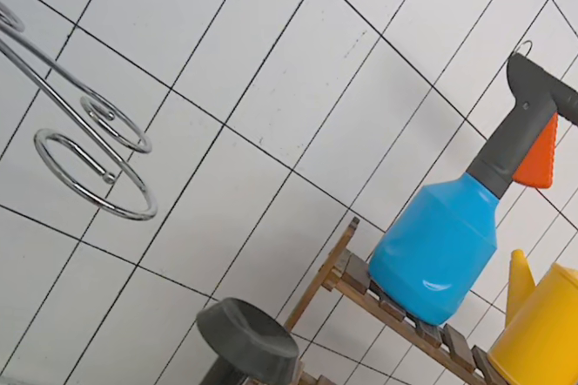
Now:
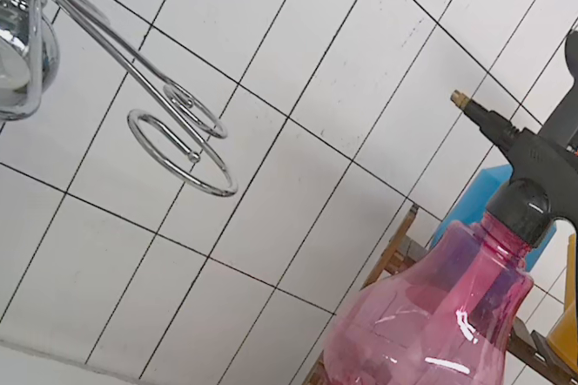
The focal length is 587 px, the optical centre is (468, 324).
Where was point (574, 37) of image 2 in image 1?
[516, 60]
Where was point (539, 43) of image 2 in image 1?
[484, 59]
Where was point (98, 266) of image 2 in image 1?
[17, 274]
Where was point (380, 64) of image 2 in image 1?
[323, 74]
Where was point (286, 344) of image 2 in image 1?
hidden
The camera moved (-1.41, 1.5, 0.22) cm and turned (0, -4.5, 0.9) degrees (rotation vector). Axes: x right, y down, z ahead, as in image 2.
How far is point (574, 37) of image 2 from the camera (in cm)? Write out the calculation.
Match in image 1: (516, 60)
Lens distortion: small, but non-square pixels can throw off triangulation
Depth by eye ≈ 52.1 cm
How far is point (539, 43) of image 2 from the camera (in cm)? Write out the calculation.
Match in image 1: (484, 59)
Lens distortion: small, but non-square pixels can throw off triangulation
Depth by eye ≈ 65.0 cm
